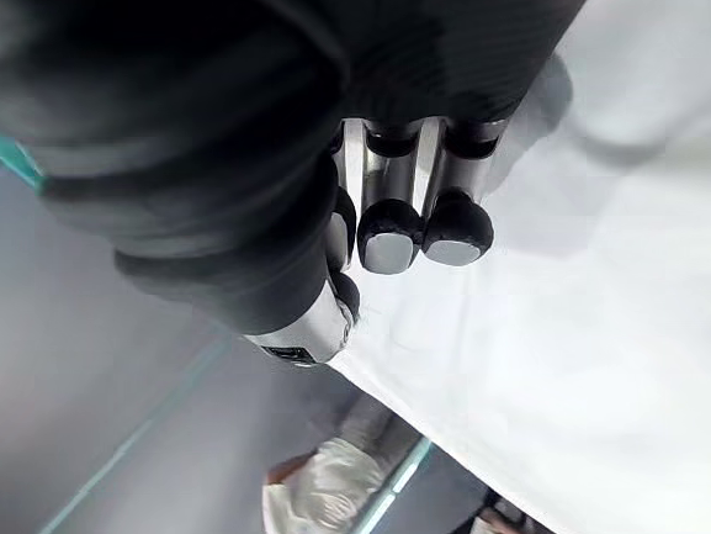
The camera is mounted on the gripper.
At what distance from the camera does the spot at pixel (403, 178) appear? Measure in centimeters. I'd say 13.2 centimeters.
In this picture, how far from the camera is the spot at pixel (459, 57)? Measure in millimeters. Somewhere near 79 millimeters.
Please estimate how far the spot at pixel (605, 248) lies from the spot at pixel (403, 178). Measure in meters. Straight line: 0.105 meters.
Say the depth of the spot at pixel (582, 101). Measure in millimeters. About 138 millimeters from the camera.
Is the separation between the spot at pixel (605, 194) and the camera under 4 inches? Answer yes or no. no
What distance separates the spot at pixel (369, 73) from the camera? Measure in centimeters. 7.4 centimeters or so.
